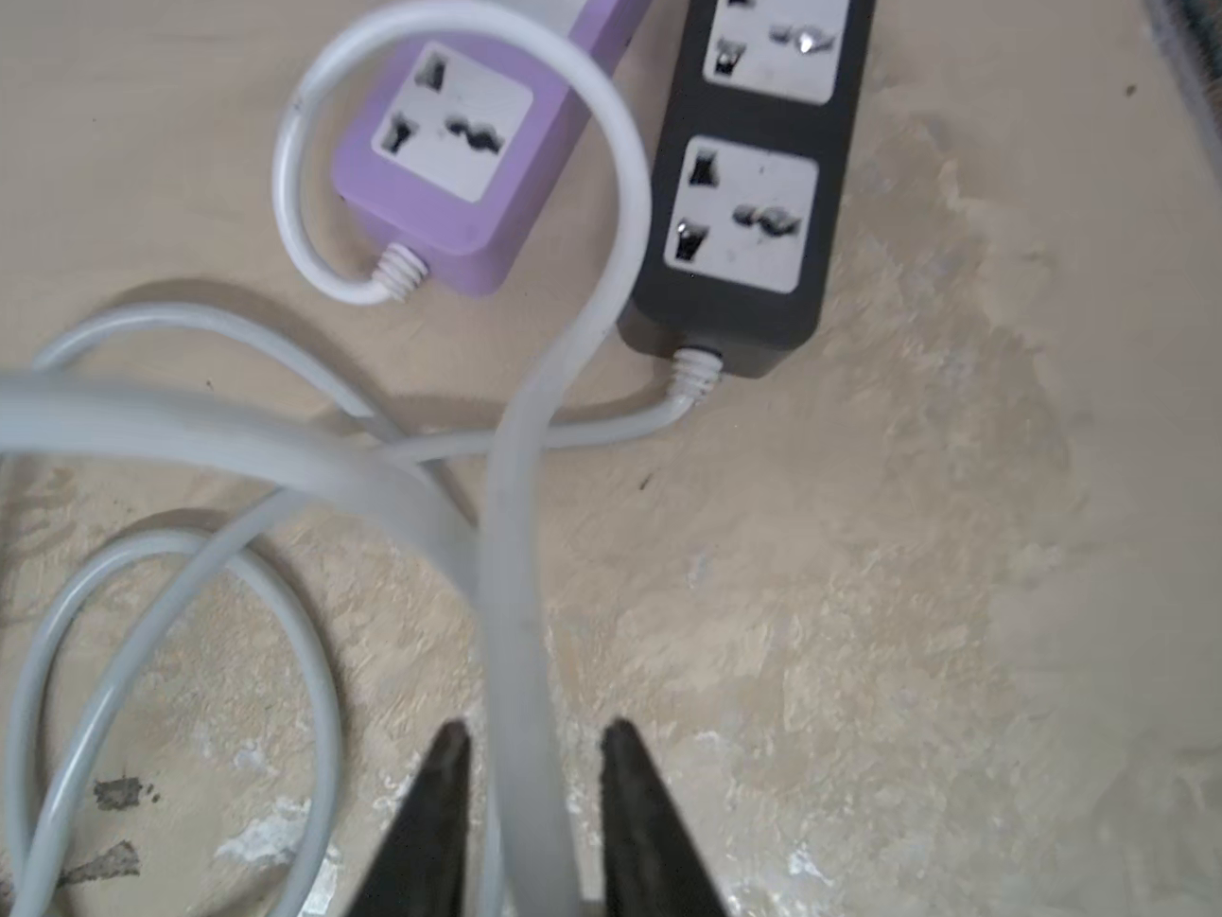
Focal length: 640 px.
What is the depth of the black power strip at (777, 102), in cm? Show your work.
Physical span ≈ 4.8 cm
Endpoints: (672, 84), (855, 117)
Span in pixels = √((855 - 672)² + (117 - 84)²) = 186 px
Depth = focal length · physical span / span in pixels = 640 · 4.8 / 186 = 16.5 cm
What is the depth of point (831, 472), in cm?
18.6
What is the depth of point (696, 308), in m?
0.163
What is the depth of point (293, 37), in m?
0.214
